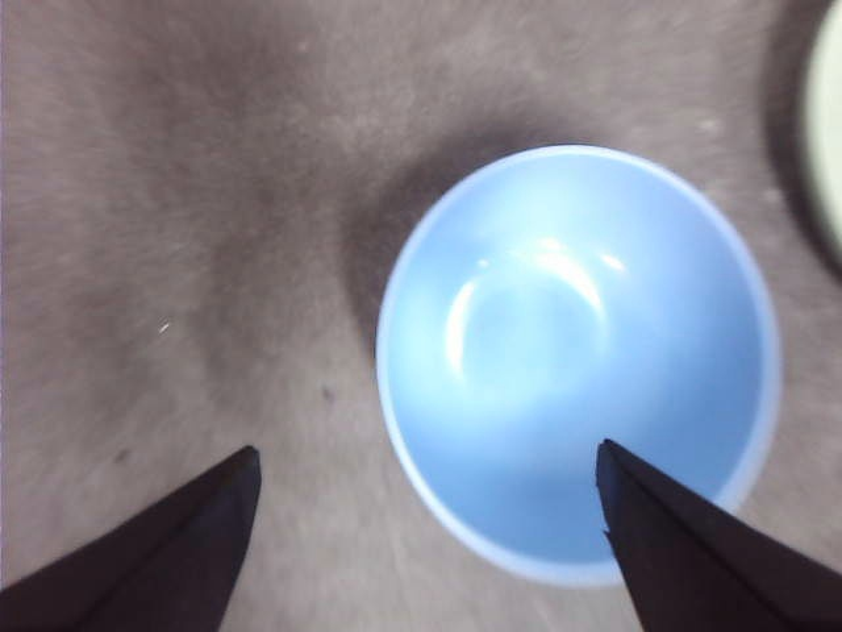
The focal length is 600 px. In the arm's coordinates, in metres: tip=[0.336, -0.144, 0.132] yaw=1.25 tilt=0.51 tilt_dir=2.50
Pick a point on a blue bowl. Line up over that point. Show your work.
Blue bowl: at (574, 302)
Going straight down, the gripper lands at: (402, 440)
Offset right in the picture ≈ 0.074 m
Offset up in the picture ≈ 0.050 m
Picture right, in the arm's axes = (cos(yaw), sin(yaw)) = (cos(1.25), sin(1.25)) = (0.315, 0.949)
Picture up, in the arm's axes = (-sin(yaw), cos(yaw)) = (-0.949, 0.315)
Move = offset right × picture right + offset up × picture up = 0.074 × (0.315, 0.949) + 0.050 × (-0.949, 0.315) = (-0.024, 0.086) m
Goal = tip + move = (0.336, -0.144) + (-0.024, 0.086) = (0.312, -0.058) m
Distance to move = √((-0.024)² + 0.086²) = 0.089 m
Lined up before moving (within 0.02 m)? 0.089 ≥ 0.02, so no
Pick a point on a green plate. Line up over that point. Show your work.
Green plate: at (822, 95)
Going straight down, the gripper lands at: (402, 440)
Offset right in the picture ≈ 0.192 m
Offset up in the picture ≈ 0.143 m
Picture right, in the arm's axes = (cos(yaw), sin(yaw)) = (cos(1.25), sin(1.25)) = (0.315, 0.949)
Picture up, in the arm's axes = (-sin(yaw), cos(yaw)) = (-0.949, 0.315)
Move = offset right × picture right + offset up × picture up = 0.192 × (0.315, 0.949) + 0.143 × (-0.949, 0.315) = (-0.075, 0.227) m
Goal = tip + move = (0.336, -0.144) + (-0.075, 0.227) = (0.261, 0.083) m
Distance to move = √((-0.075)² + 0.227²) = 0.239 m
Lined up before moving (within 0.02 m)? 0.239 ≥ 0.02, so no
